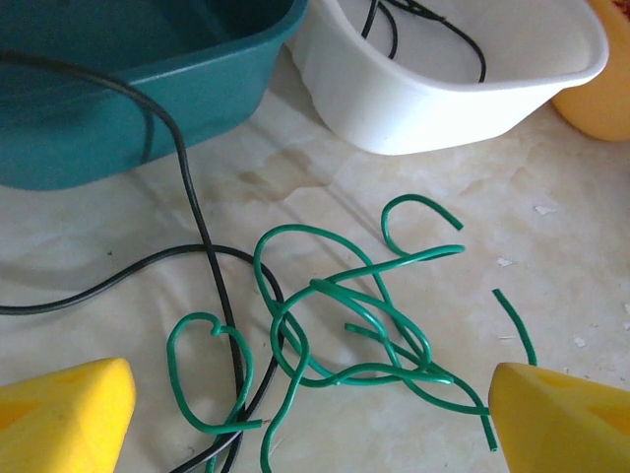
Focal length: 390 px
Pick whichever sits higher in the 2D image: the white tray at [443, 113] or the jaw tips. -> the white tray at [443, 113]
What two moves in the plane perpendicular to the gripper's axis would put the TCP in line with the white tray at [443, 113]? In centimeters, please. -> right: 5.9 and up: 4.7
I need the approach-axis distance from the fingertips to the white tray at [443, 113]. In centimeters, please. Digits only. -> 11.2
